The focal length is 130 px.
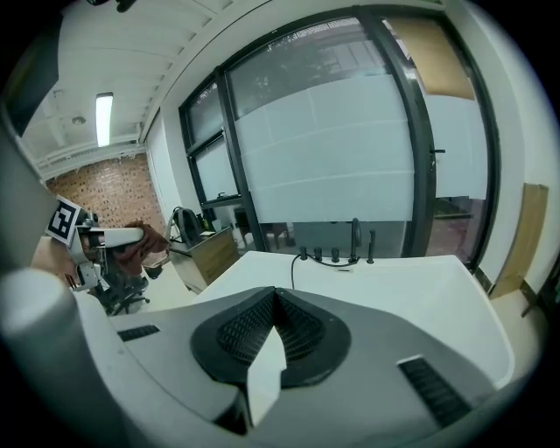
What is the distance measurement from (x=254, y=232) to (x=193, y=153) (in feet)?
4.592

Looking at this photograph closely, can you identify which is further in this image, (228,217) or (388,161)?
(228,217)

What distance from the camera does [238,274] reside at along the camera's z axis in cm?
83.8

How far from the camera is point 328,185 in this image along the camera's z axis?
1031mm

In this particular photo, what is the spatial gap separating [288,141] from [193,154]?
139.6 cm

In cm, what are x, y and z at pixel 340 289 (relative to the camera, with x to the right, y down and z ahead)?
(34.4, 37.4, 66.0)

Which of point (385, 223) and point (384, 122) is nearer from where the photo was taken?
point (384, 122)

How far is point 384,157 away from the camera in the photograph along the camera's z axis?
2.501 ft

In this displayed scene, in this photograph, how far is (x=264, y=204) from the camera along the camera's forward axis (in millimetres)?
1373

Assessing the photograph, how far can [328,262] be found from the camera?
2.394 ft

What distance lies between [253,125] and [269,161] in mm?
403

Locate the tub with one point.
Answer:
(420,302)

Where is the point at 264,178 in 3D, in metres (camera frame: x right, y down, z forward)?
(-0.153, -0.442, 1.260)

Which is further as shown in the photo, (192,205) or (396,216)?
(192,205)

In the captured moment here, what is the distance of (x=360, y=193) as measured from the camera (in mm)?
946

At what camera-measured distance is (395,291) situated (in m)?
0.447

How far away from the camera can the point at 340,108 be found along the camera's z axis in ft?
2.468

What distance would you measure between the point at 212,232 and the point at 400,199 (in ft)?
5.318
